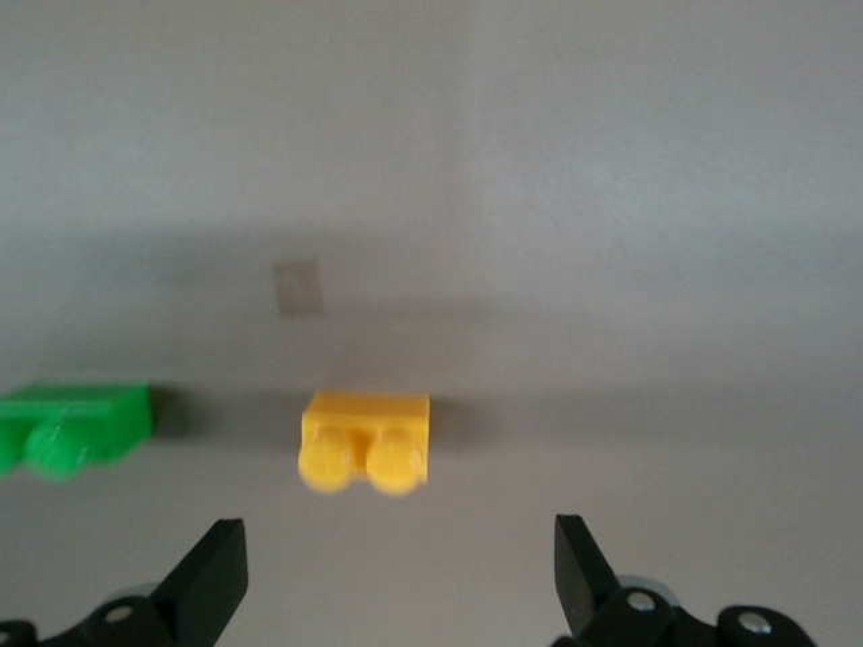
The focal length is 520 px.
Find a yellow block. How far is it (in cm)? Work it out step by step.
Position in the image: (363, 440)
Endpoints: (300, 440), (430, 447)
Size in the image = √((430 - 300)² + (447 - 440)²) = 130 px
Actual size ≈ 6.3 cm
Distance = focal length × actual size / size in the image = 520 × 6.3 / 130 = 25.2 cm
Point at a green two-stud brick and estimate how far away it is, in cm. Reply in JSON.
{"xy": [74, 426], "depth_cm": 24.1}
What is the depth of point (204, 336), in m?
0.283
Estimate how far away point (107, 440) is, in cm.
24.9
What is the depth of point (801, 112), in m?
0.265
